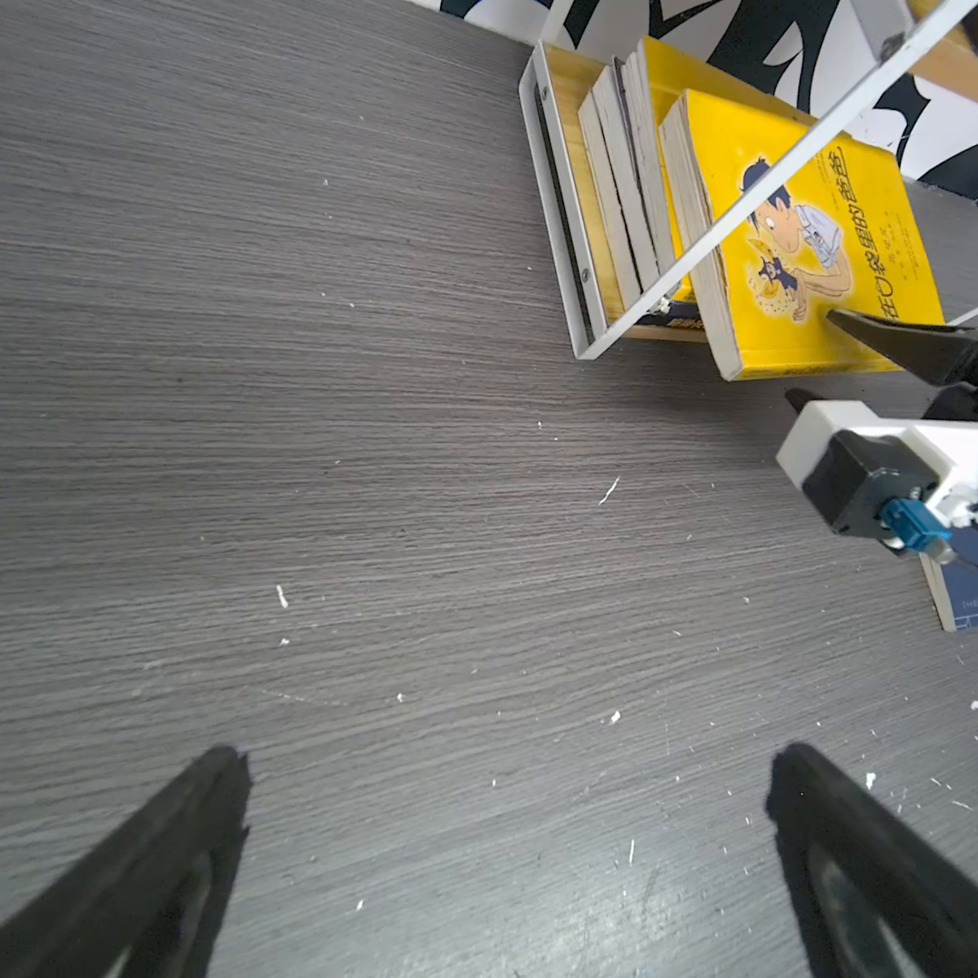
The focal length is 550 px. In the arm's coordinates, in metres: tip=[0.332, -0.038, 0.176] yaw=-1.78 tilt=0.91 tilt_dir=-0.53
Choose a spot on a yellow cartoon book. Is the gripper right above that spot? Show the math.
Yellow cartoon book: pixel (830, 249)
Going straight down, the gripper lands at: (353, 737)
Offset right in the image ≈ 0.243 m
Offset up in the image ≈ 0.251 m
Image right, in the arm's axes = (cos(yaw), sin(yaw)) = (cos(-1.78), sin(-1.78)) = (-0.208, -0.978)
Image up, in the arm's axes = (-sin(yaw), cos(yaw)) = (0.978, -0.208)
Move = offset right * image right + offset up * image up = 0.243 * (-0.208, -0.978) + 0.251 * (0.978, -0.208) = (0.195, -0.290) m
Target = tip + move = (0.332, -0.038) + (0.195, -0.290) = (0.527, -0.328) m
Distance to move = sqrt(0.195^2 + (-0.290)^2) = 0.349 m
Lined up (within 0.02 m)? 0.349 >= 0.02, so no
